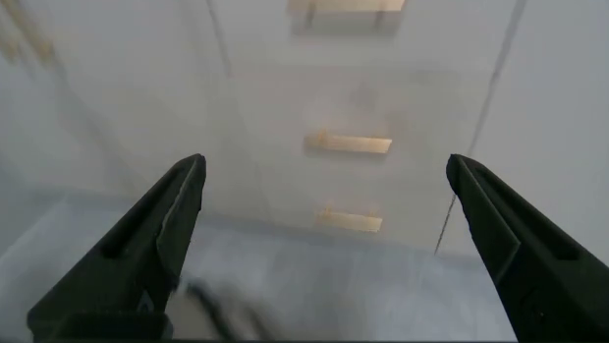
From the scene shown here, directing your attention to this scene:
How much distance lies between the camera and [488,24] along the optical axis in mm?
380

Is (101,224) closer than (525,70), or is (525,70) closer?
(525,70)

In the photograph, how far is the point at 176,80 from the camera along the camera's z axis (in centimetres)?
57.5

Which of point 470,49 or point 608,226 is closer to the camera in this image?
point 470,49

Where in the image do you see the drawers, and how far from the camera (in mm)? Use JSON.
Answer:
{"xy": [351, 142], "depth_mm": 554}

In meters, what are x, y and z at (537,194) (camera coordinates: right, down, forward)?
(0.389, 0.038, 0.528)

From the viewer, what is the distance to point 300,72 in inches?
19.41

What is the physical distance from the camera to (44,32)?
581 mm

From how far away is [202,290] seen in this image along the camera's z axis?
829 mm

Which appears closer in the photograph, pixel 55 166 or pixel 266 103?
pixel 266 103

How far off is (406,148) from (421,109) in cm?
7.9

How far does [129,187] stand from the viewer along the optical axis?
2.925ft

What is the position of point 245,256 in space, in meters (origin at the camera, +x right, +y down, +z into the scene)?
(-0.164, 0.234, 0.884)

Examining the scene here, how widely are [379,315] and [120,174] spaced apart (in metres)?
0.754

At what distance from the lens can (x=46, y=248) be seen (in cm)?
99.7

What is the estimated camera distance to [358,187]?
63.0cm

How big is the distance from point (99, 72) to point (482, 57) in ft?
2.159

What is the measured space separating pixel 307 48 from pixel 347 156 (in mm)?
206
